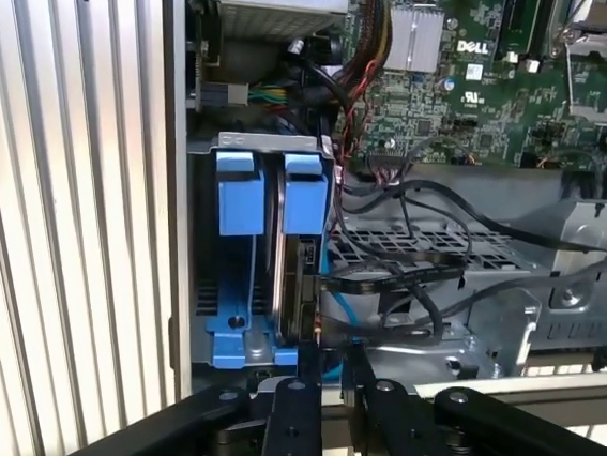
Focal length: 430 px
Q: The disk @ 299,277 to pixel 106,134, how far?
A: Around 201mm
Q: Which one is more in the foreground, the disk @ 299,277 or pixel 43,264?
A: The disk @ 299,277
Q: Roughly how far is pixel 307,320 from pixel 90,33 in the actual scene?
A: Around 251mm
